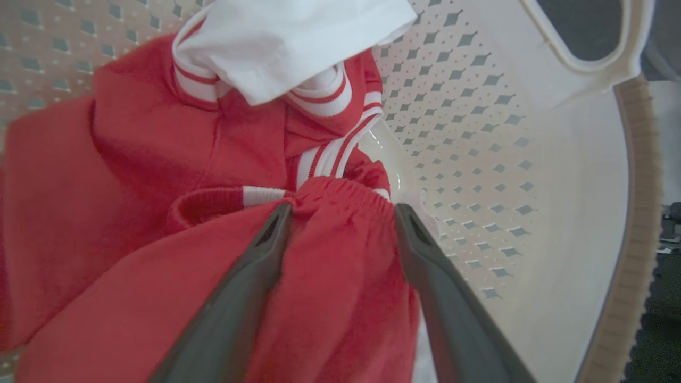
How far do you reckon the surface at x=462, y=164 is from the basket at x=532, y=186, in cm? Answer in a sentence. Between the surface at x=462, y=164 and the basket at x=532, y=186, the distance is 4.3 centimeters.
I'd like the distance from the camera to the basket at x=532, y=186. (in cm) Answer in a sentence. The basket at x=532, y=186 sits 13.3 centimeters from the camera.
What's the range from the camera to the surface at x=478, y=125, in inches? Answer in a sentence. The surface at x=478, y=125 is at a depth of 5.9 inches.
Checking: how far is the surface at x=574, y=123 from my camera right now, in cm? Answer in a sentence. The surface at x=574, y=123 has a depth from the camera of 11.6 centimeters.
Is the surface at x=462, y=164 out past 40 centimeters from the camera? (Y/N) N
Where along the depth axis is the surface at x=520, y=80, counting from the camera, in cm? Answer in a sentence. The distance between the lens and the surface at x=520, y=80 is 12.4 centimeters.
